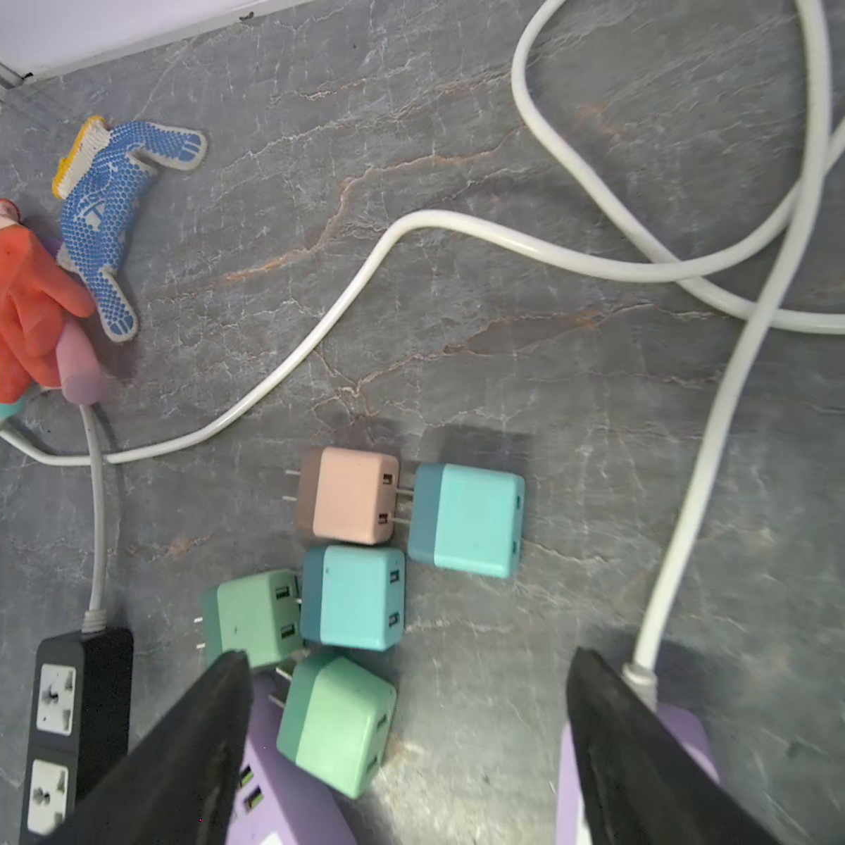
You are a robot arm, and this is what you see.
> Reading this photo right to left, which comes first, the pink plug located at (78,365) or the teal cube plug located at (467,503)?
The teal cube plug.
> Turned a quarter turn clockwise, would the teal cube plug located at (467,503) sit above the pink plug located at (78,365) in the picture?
No.
